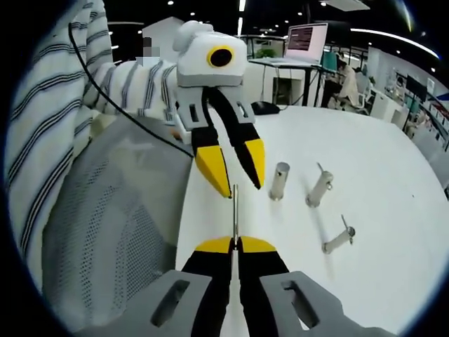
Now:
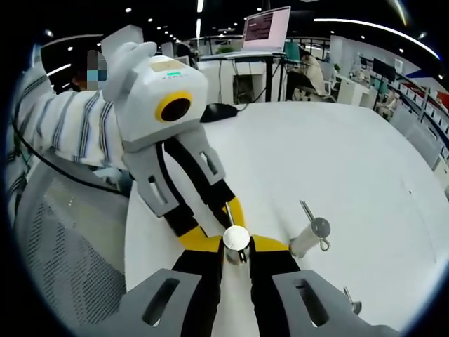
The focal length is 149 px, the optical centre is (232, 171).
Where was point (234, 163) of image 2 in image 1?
[276, 145]
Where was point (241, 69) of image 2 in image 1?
[283, 73]
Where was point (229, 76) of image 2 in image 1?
[271, 78]
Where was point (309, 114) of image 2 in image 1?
[336, 120]
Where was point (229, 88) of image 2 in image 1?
[270, 90]
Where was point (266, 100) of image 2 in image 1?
[303, 104]
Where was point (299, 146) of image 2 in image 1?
[323, 142]
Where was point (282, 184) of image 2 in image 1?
[307, 163]
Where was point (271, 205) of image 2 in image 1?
[298, 173]
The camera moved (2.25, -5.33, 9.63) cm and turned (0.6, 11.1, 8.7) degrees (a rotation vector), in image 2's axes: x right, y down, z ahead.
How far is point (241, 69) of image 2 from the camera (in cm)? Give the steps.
Match in image 1: (283, 73)
Lens distortion: too large to triangulate
Depth ≈ 157.7 cm
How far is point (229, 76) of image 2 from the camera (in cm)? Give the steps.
Match in image 1: (271, 78)
Lens distortion: too large to triangulate
Depth ≈ 156.7 cm
